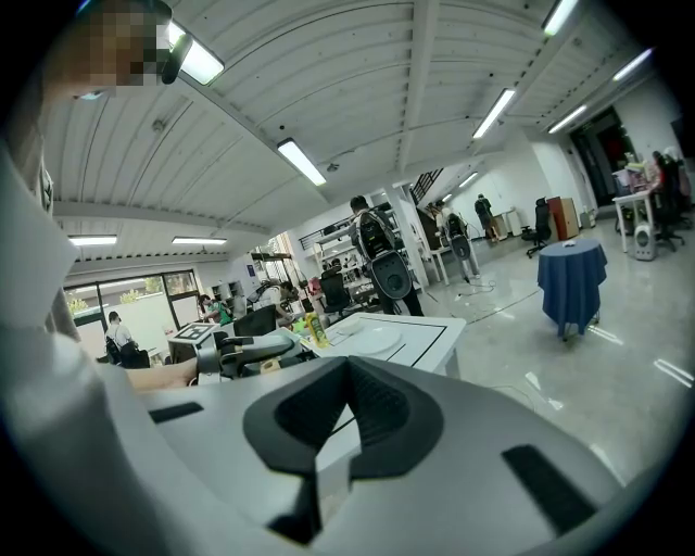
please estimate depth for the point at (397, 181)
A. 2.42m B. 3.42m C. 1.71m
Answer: B.
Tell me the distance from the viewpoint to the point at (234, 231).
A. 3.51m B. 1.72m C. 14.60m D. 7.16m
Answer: A.
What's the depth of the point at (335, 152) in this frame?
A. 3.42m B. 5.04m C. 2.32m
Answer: C.
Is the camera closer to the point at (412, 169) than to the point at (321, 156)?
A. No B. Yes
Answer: A.
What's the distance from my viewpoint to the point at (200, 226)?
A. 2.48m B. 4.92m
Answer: A.
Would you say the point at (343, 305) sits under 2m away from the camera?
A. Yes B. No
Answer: B.
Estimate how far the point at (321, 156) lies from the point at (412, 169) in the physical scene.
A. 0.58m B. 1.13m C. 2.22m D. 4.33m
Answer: C.
